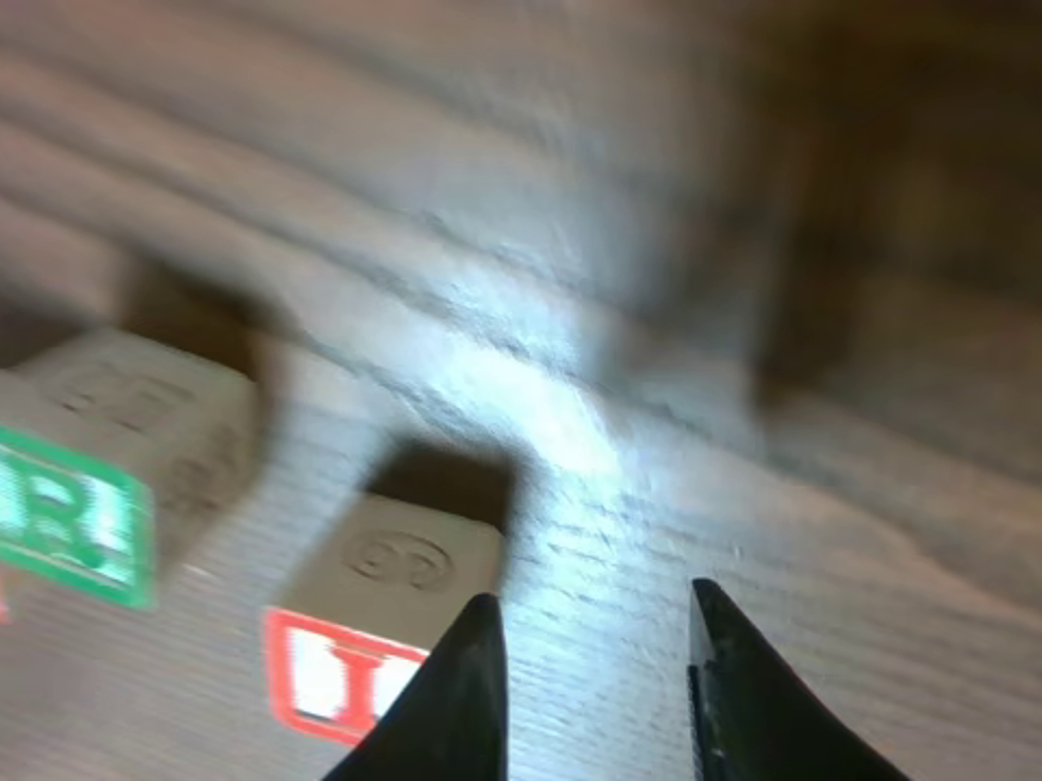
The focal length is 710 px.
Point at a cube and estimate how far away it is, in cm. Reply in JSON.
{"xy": [380, 589], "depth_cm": 11.7}
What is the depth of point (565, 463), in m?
0.12
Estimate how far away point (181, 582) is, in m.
0.16
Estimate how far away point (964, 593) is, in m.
0.12
